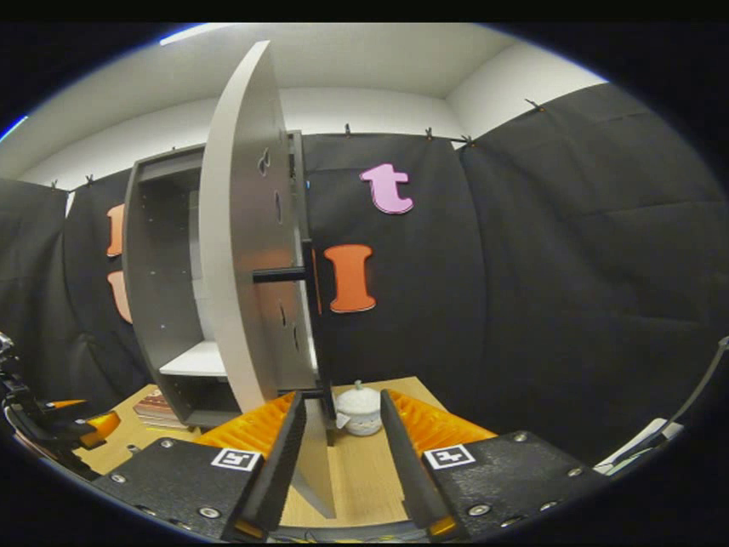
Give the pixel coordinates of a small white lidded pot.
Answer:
(360, 407)

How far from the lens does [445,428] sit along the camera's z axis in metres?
0.088

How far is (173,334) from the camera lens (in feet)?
1.770

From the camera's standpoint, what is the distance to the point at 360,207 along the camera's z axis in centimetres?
88.9

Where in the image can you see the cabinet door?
(242, 266)

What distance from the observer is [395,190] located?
90.3 cm

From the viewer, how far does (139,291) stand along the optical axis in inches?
16.23

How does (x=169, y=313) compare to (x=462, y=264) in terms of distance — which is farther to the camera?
(x=462, y=264)

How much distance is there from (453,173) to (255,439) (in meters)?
1.103

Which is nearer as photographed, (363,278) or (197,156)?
(197,156)

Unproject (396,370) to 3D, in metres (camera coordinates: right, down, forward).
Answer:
(0.134, 0.422, 0.935)

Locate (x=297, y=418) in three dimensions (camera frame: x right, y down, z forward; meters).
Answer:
(-0.033, 0.084, 0.109)

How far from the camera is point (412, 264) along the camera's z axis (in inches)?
36.26

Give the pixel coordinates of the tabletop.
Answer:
[355, 478]

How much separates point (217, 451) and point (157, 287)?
0.653 metres

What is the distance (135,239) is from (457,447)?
66.9 cm

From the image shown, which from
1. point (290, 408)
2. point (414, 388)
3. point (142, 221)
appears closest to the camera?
point (290, 408)

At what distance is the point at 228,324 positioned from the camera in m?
0.113

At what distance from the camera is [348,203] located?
2.895 ft

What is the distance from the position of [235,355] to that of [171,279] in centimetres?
66.4
